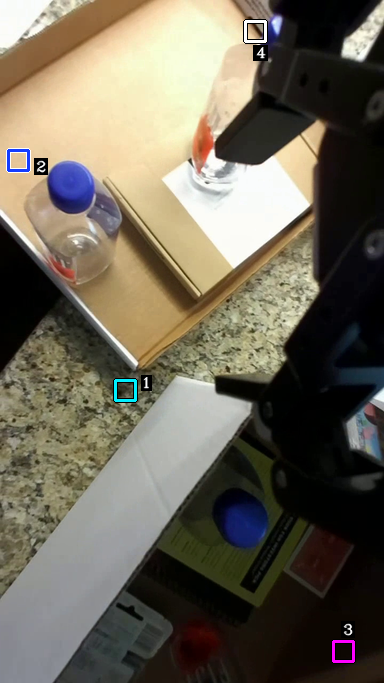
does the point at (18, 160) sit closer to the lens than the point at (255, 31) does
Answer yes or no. yes
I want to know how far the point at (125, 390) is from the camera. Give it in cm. 43.7
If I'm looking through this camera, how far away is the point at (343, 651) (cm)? 41.1
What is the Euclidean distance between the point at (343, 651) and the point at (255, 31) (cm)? 72.6
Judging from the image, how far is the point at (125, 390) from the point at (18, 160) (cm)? 27.4
